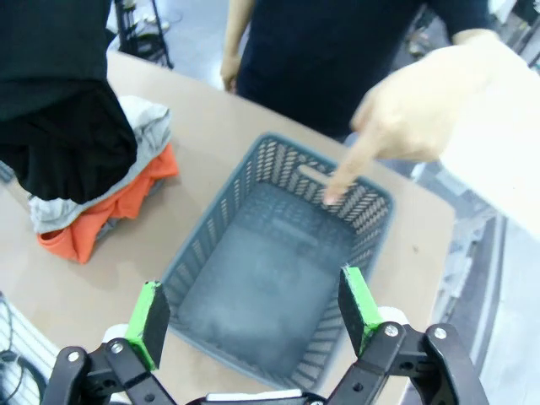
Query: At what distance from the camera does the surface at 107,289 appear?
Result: Roughly 0.436 m from the viewpoint.
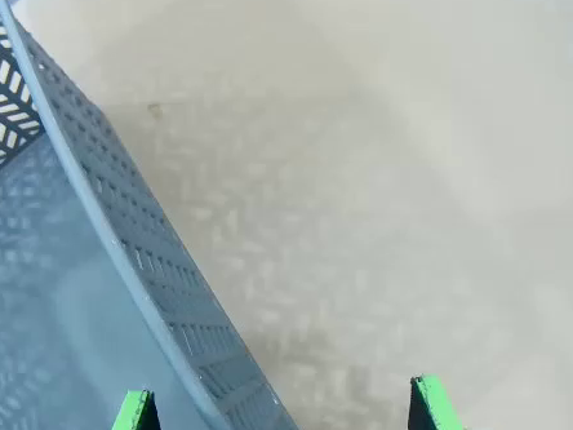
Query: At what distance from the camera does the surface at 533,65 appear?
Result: Roughly 0.262 m from the viewpoint.
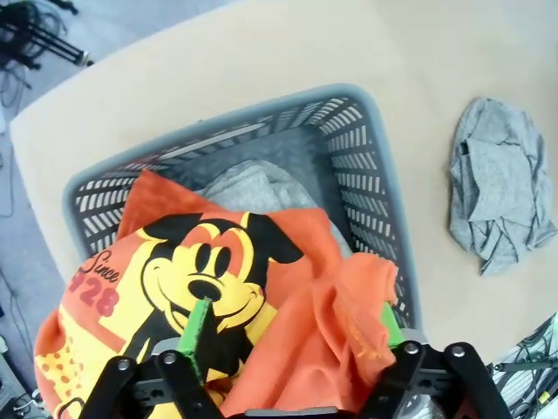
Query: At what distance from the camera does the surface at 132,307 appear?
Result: Roughly 0.172 m from the viewpoint.
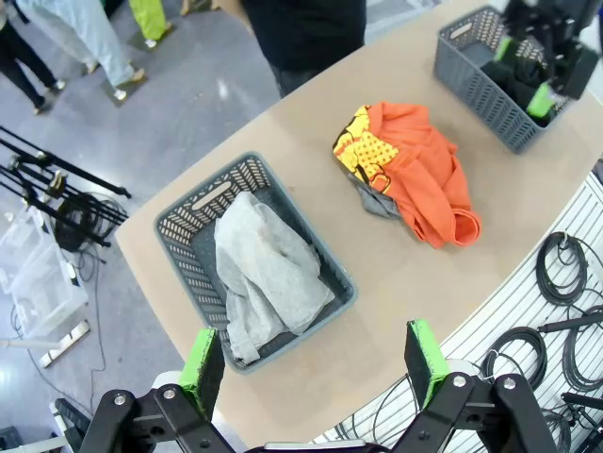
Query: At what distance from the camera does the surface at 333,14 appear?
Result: Roughly 0.692 m from the viewpoint.
